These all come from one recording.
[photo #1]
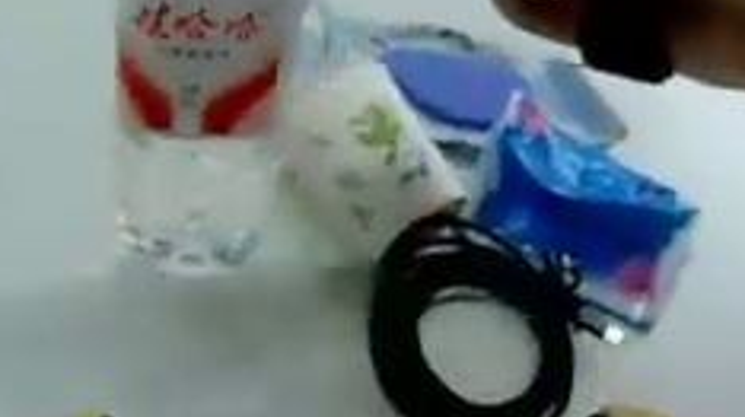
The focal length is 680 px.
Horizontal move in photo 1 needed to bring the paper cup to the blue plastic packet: right.
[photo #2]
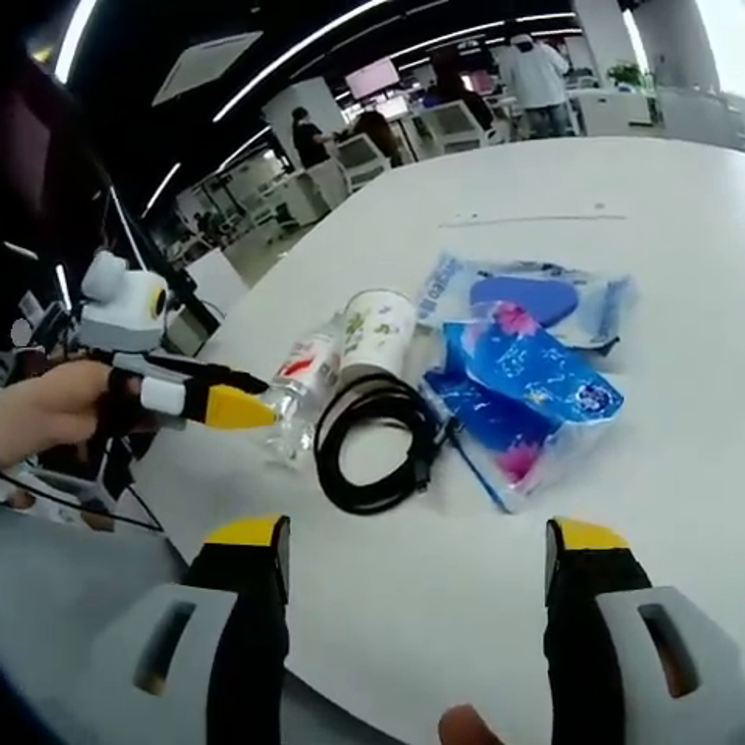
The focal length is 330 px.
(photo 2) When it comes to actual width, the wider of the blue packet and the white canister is the blue packet.
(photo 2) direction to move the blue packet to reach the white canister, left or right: left
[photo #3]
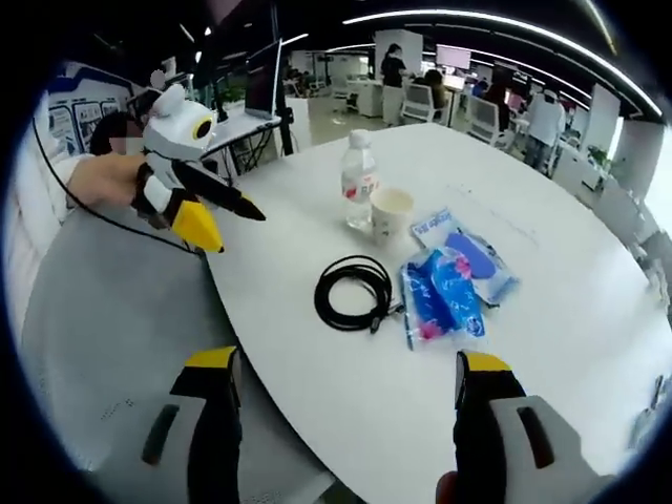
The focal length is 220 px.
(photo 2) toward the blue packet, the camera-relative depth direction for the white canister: closer
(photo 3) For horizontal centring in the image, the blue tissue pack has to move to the left.
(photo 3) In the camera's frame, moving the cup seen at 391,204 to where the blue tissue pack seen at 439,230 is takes 0.102 m to the right, 0.035 m down and 0.043 m forward.
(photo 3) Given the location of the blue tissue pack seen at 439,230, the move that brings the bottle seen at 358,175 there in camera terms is 0.154 m to the right, 0.076 m down and 0.061 m forward.
